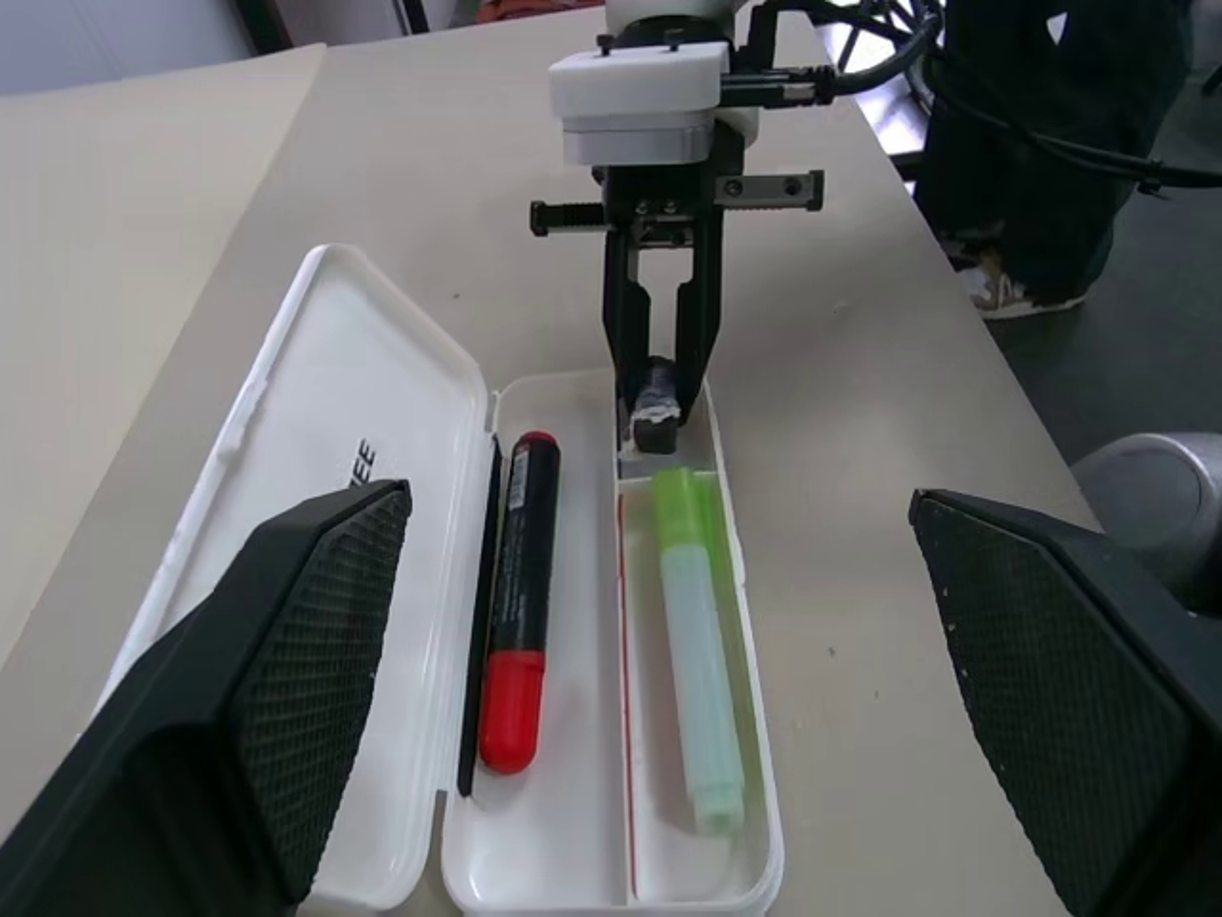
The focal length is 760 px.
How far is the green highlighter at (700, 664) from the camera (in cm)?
24.2
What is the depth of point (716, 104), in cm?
20.1
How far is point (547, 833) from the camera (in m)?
0.203
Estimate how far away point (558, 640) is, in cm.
23.9
